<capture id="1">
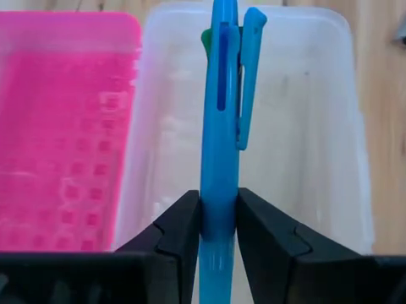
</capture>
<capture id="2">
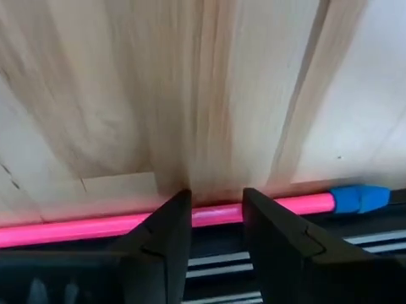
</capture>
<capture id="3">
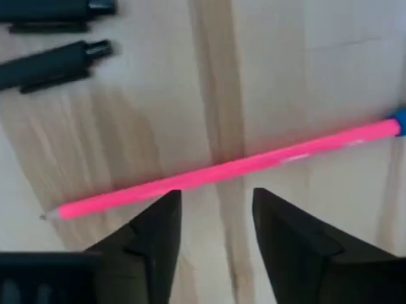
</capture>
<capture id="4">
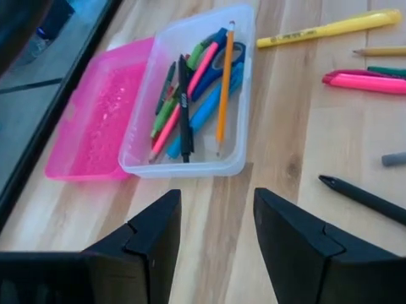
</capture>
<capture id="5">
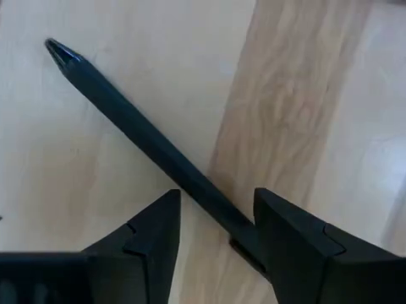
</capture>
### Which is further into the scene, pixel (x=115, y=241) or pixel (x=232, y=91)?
pixel (x=232, y=91)

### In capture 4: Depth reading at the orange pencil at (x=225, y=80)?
298 mm

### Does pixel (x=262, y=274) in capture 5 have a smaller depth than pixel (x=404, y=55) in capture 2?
no

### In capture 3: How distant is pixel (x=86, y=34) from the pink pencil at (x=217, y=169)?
77 mm

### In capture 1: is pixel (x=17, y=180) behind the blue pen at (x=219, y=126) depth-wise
yes

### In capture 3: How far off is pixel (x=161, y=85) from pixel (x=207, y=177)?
45 mm

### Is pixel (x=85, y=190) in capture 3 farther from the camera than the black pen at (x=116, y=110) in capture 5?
yes

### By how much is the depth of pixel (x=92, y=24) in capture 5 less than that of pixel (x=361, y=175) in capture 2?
22 mm

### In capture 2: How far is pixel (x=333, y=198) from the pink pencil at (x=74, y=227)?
107 mm

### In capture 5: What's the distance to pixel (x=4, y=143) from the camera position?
99 mm

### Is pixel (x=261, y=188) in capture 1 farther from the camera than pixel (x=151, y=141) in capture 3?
yes

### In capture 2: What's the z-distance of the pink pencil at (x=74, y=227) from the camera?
106 mm

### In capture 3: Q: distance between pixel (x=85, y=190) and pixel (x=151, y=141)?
40 mm

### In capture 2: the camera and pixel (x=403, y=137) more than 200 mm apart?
no

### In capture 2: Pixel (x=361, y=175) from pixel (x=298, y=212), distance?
33 mm

